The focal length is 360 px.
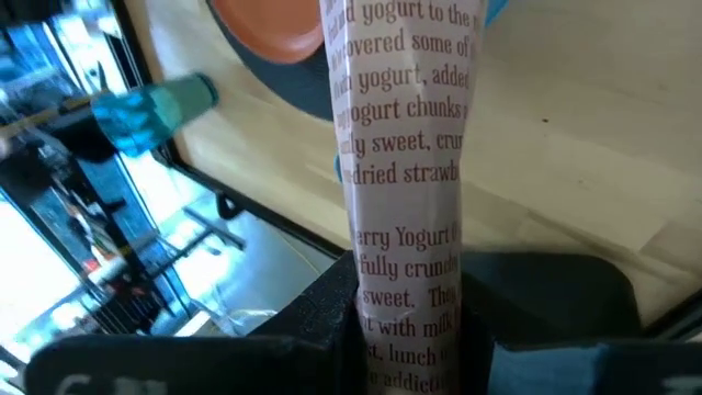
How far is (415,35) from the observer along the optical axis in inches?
2.40

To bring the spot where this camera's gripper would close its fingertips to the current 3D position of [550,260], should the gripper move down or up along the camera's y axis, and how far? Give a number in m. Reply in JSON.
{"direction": "down", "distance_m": 0.046}

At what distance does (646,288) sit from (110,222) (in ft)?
7.853

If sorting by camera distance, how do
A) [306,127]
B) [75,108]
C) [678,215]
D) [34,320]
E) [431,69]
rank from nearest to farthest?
[431,69]
[678,215]
[306,127]
[75,108]
[34,320]

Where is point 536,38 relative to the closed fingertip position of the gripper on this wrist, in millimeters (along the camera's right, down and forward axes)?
(140, -153, 181)

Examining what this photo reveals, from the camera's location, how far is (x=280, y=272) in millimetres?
3111

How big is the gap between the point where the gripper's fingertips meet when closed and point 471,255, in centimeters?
37.2

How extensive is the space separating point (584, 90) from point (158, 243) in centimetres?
448.9

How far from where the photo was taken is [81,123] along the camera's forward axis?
2.005m

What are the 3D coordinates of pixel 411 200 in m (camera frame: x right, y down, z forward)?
(0.010, 0.000, 0.064)

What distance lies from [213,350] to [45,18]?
0.675 m

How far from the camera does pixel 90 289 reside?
2.211 metres

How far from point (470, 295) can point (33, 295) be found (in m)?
4.075

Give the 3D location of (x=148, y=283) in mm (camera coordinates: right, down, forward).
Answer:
(-1417, 567, 2426)

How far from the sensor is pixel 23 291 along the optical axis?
9.596 feet

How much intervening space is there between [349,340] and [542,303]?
338mm

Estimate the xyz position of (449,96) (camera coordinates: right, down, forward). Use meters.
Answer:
(0.017, -0.019, 0.065)

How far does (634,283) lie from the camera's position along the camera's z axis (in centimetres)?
36.3

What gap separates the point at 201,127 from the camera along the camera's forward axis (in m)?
0.671

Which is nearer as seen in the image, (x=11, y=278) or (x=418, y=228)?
(x=418, y=228)

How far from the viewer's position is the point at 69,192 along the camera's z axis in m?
1.914

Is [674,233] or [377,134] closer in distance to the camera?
[377,134]

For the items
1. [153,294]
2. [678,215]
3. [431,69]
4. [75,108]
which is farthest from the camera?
[153,294]

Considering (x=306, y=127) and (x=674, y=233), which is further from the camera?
(x=306, y=127)

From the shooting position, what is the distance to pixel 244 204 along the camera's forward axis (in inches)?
28.42

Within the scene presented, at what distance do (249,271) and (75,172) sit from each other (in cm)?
191.2

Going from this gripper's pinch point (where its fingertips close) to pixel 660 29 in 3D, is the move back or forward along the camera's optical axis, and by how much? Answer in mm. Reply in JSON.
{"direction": "forward", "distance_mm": 137}
